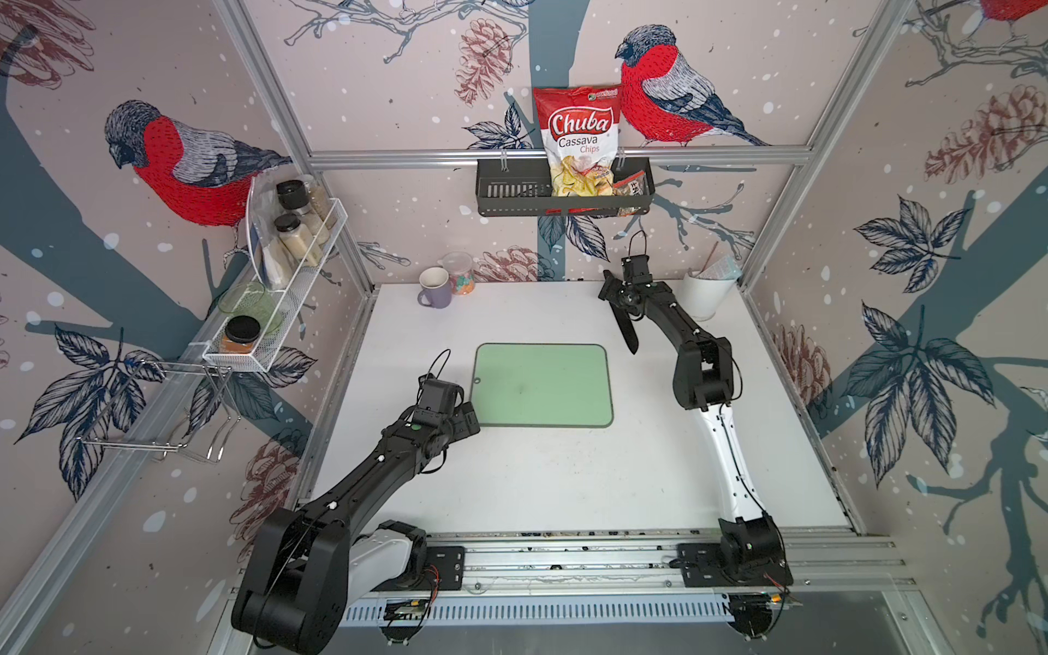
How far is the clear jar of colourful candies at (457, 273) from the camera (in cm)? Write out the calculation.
Physical size ≈ 13.0 cm
Endpoints: (457, 251), (457, 295)
Apparent size = 295 - 251 = 44 px
Focal length ≈ 400 px
Distance = focal length * physical size / apparent size = 400 * 13.0 / 44 = 118.2 cm
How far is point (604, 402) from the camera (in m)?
0.958
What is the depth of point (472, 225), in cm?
113.2
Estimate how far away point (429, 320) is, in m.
1.148
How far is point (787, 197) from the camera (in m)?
1.022
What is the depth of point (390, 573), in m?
0.598
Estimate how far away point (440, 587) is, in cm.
72.1
